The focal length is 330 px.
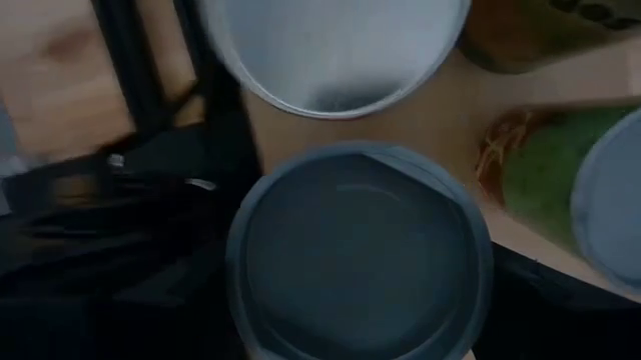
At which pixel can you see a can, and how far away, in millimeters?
(358, 254), 89 millimeters

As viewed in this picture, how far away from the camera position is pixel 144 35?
231 millimetres

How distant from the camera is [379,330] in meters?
0.090

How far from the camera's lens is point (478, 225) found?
0.078 meters

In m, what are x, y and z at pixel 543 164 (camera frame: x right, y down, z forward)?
(0.080, -0.007, 0.117)

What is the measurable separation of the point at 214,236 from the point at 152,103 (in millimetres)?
119

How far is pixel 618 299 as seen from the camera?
59 millimetres

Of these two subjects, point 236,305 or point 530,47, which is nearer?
point 236,305

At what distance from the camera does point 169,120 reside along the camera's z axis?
234 mm

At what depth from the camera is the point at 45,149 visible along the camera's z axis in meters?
0.264

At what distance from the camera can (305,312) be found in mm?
90

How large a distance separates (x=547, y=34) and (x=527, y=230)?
0.117 metres

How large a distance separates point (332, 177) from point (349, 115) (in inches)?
0.70

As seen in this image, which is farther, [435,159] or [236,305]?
[435,159]

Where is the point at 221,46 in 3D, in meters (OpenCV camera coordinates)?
(-0.027, -0.037, 0.088)

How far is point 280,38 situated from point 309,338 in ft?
0.274

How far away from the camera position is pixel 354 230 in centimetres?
8.8
